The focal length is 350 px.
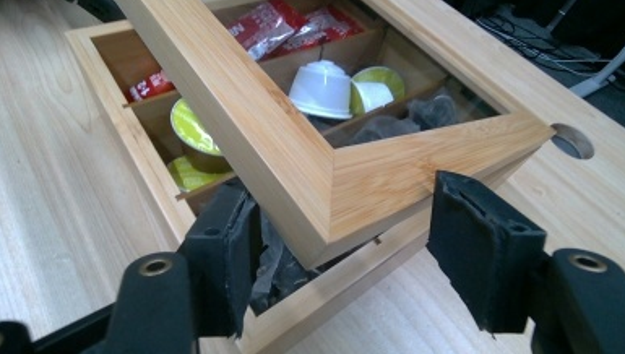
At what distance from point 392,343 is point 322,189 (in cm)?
17.0

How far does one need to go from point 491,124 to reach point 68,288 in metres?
0.258

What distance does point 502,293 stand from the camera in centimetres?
7.1

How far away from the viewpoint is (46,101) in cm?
28.0

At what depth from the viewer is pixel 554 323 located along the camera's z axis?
6.3 cm

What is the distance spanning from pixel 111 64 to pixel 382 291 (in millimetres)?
243

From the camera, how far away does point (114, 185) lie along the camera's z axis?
0.248m

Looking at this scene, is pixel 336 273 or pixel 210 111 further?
pixel 336 273

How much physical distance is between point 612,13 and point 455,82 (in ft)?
6.554

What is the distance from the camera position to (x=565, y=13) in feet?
5.767

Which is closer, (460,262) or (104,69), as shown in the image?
(460,262)

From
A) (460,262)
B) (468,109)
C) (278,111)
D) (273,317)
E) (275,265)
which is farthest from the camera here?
(468,109)

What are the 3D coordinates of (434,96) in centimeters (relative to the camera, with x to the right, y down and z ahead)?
(8.8, -5.8, 25.3)

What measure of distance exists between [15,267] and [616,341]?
0.271m

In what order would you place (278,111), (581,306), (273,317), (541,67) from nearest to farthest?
(581,306)
(278,111)
(273,317)
(541,67)

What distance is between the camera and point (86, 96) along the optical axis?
29.0 cm

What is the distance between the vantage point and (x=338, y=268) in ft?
0.521

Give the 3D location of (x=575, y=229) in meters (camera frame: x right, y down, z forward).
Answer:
(0.223, 0.045, 0.295)

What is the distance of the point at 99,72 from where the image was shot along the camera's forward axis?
207 mm

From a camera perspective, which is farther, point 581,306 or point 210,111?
point 210,111

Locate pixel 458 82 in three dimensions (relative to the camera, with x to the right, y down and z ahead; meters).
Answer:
(0.108, -0.070, 0.257)

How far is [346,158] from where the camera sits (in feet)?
0.333

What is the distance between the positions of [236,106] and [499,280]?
2.99 inches
